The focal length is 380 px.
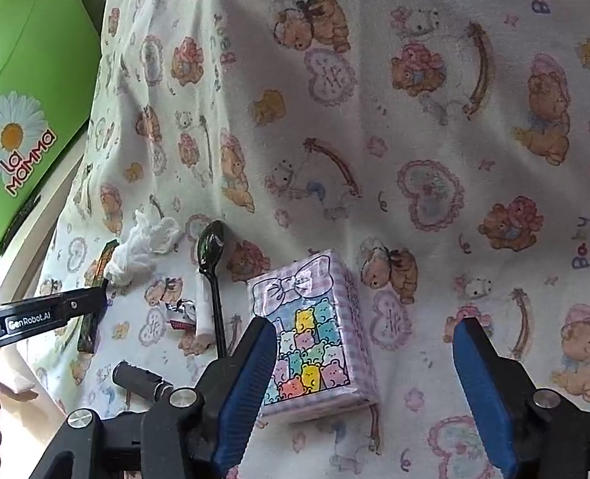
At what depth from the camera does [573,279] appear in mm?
151

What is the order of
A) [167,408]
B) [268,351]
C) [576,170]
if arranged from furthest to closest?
[576,170] > [268,351] > [167,408]

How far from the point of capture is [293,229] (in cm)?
20.2

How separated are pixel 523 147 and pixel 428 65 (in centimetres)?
5.5

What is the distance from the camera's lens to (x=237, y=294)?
9.16 inches

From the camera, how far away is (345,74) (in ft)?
0.514

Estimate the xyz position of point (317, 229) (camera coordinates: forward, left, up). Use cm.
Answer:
(20.0, -1.2, 0.5)

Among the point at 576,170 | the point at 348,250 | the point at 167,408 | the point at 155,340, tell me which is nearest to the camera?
the point at 167,408

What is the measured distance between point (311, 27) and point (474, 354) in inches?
5.72

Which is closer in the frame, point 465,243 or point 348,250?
point 465,243

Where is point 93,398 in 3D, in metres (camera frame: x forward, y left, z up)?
(0.232, 0.155, -0.115)

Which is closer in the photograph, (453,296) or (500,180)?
(500,180)

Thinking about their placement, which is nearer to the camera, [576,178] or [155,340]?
[576,178]

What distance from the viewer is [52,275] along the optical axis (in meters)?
0.328

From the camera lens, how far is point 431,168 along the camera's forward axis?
16.5 cm

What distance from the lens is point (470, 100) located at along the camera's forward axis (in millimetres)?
137

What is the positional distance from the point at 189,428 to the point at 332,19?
0.512ft

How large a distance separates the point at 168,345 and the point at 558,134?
25.1 cm

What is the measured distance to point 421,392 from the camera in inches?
6.17

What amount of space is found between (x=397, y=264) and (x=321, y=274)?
43 millimetres

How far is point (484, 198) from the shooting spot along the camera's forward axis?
15.9 cm

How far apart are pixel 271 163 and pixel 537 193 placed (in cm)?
13.2

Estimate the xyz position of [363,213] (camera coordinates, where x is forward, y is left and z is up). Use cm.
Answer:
(19.5, -3.6, 1.4)
